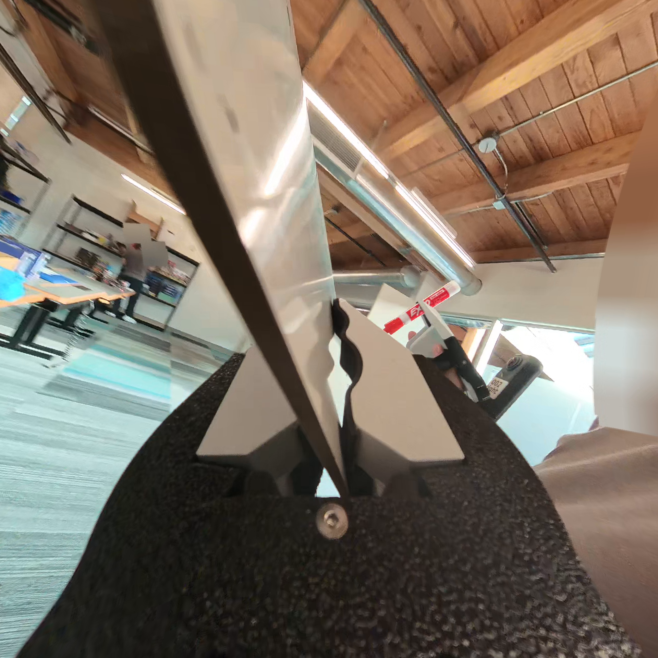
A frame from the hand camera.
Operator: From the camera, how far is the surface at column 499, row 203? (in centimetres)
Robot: 264.8 cm
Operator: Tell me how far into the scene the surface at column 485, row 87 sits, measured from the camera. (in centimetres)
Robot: 183.0 cm
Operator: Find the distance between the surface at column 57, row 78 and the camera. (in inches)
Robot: 175.6 in
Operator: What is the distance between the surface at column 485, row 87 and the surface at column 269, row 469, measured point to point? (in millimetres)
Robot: 2625 mm
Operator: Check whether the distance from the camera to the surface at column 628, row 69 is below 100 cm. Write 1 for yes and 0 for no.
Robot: 0
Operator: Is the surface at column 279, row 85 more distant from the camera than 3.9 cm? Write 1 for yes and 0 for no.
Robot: 1
